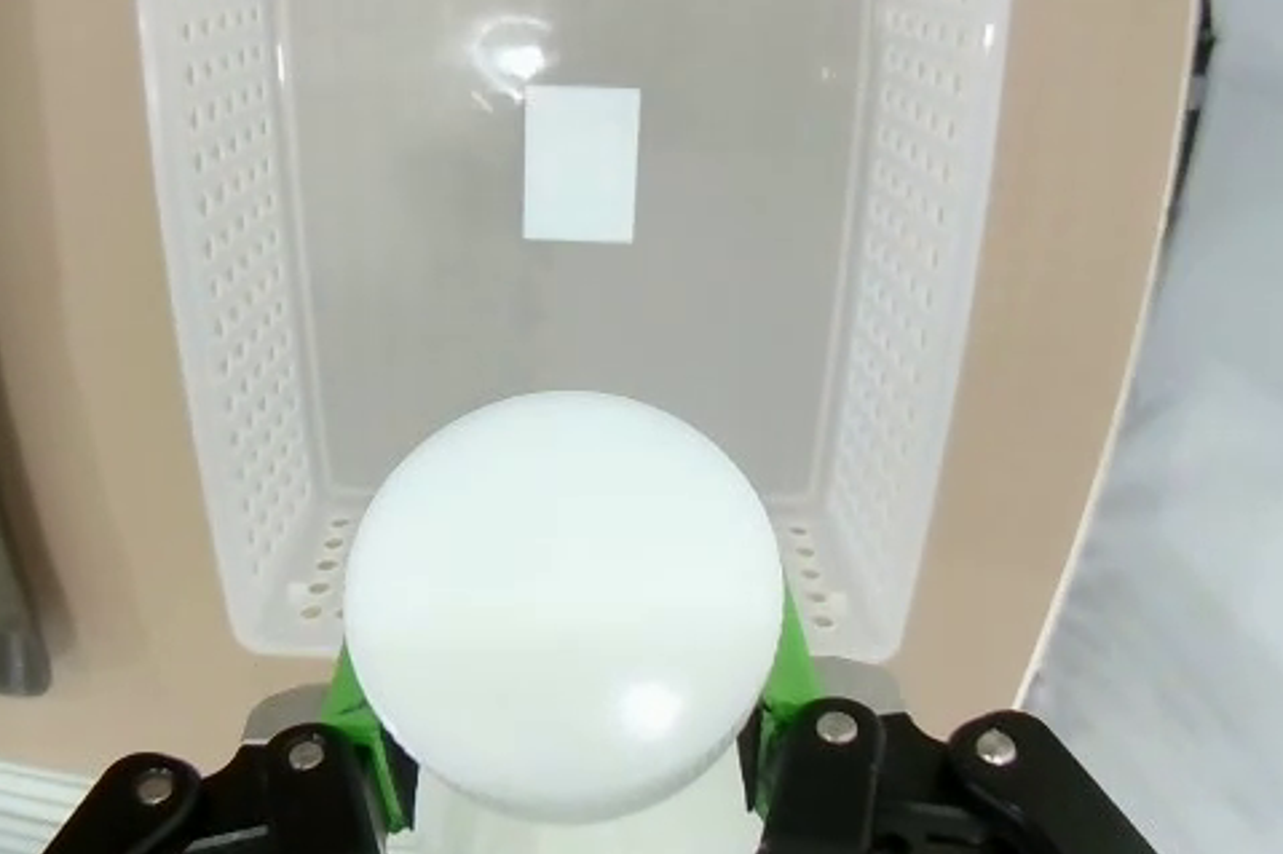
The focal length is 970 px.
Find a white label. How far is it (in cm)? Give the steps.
Position in the image: (585, 164)
Endpoints: (581, 87), (581, 242)
Size in the image = 242 - 87 = 155 px
Real size ≈ 5.0 cm
Distance from the camera = focal length × real size / size in the image = 970 × 5.0 / 155 = 31.3 cm
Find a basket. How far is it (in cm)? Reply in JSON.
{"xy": [226, 261], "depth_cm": 26.1}
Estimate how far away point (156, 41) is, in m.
0.214
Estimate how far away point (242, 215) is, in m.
0.270
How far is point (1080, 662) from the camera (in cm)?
121.8
